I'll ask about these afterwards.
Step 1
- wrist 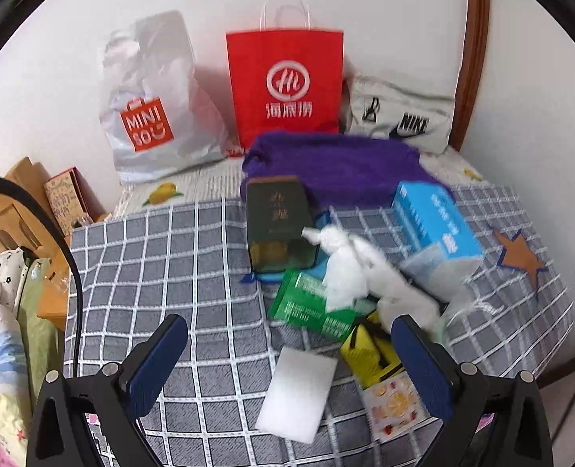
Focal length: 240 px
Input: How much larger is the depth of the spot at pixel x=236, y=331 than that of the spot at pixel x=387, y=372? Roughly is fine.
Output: 0.04 m.
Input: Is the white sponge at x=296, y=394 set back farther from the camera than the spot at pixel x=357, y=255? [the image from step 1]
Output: No.
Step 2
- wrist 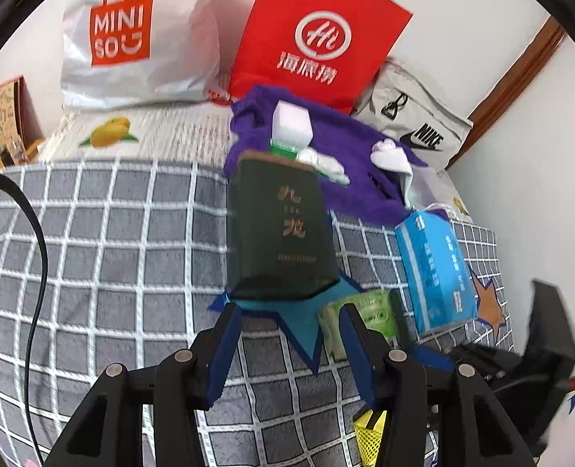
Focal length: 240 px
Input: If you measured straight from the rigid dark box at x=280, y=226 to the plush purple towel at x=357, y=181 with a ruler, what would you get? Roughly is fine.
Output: 0.21 m.
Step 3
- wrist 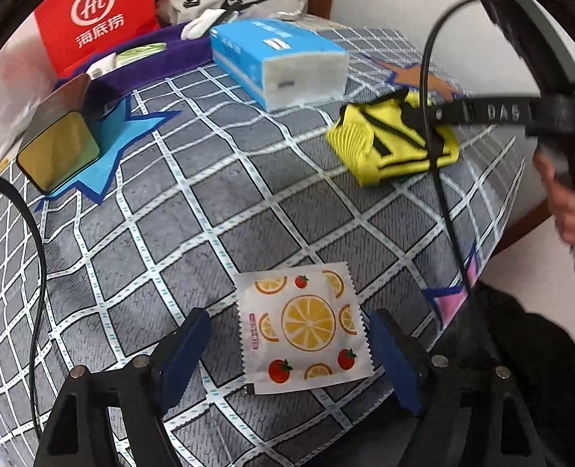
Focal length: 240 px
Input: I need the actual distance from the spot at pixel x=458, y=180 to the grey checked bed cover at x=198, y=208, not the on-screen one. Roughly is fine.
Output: 0.19 m.
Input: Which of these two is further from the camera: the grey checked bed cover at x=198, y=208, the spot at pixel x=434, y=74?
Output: The spot at pixel x=434, y=74.
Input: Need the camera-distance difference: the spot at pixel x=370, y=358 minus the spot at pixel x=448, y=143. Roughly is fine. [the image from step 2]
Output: -0.39 m.
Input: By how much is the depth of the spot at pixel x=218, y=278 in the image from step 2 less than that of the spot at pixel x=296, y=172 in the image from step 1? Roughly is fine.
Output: 0.24 m.
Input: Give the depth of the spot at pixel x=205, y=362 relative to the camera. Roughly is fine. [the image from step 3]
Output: 0.10 m.
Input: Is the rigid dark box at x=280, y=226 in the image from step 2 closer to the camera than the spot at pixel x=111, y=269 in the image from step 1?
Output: Yes.
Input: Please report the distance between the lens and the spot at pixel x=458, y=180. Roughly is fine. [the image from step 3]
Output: 0.16 m.
